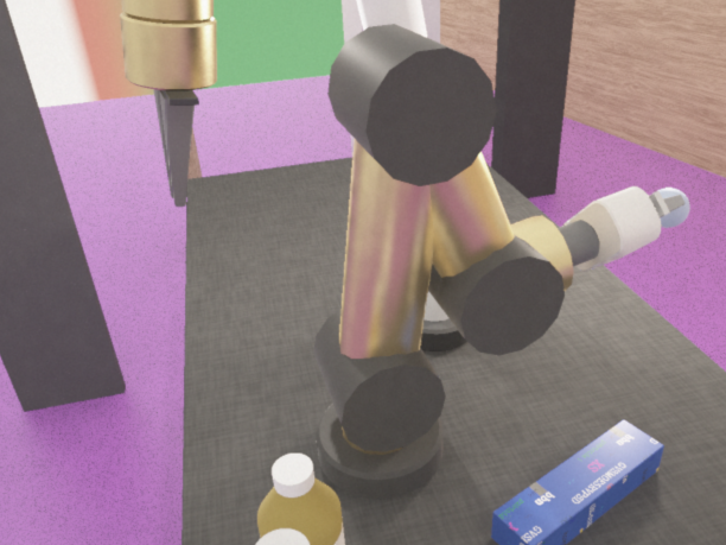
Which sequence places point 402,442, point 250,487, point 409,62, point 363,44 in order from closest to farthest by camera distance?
point 409,62 < point 363,44 < point 402,442 < point 250,487

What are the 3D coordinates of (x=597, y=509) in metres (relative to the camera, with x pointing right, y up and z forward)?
(0.216, -0.219, 0.591)

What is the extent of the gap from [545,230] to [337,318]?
21.9 centimetres

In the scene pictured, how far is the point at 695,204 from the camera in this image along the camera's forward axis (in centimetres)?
258.6

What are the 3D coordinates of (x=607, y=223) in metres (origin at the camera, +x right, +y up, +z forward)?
(0.226, 0.045, 0.589)

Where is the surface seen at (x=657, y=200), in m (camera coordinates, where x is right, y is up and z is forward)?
(0.268, 0.066, 0.580)

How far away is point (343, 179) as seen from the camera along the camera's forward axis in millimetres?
1352

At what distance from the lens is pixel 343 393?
1.894ft

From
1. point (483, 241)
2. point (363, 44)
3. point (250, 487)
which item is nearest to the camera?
point (363, 44)

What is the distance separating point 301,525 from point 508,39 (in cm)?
224.9

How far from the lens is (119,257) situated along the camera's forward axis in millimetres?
2469

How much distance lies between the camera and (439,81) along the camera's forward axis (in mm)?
451

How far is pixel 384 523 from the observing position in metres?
0.61

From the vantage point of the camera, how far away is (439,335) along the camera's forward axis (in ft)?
2.67

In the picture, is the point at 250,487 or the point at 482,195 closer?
the point at 482,195

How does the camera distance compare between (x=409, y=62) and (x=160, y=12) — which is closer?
(x=409, y=62)

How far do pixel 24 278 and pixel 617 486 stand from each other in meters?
1.43

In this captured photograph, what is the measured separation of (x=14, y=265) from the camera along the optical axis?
1.52 metres

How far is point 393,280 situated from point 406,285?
1.3cm

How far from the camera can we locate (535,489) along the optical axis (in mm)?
591

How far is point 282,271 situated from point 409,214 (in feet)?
1.79

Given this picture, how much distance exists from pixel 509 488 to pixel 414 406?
139 millimetres
